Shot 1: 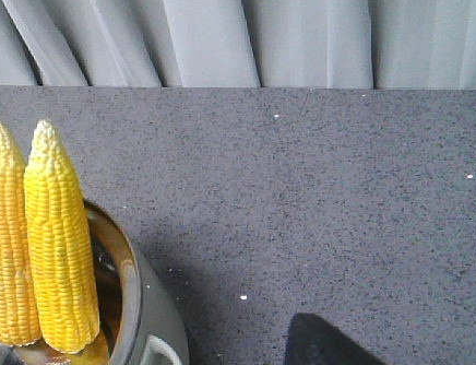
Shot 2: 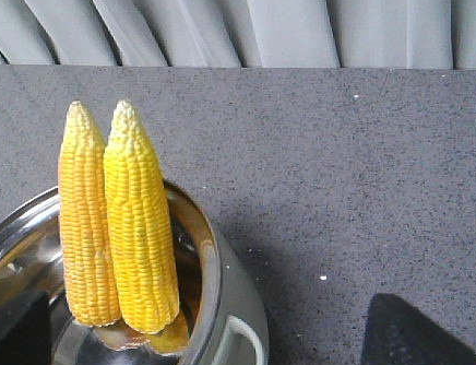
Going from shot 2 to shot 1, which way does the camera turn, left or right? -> right
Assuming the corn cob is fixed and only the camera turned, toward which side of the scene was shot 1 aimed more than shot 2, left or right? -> right
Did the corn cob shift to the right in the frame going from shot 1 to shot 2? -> yes
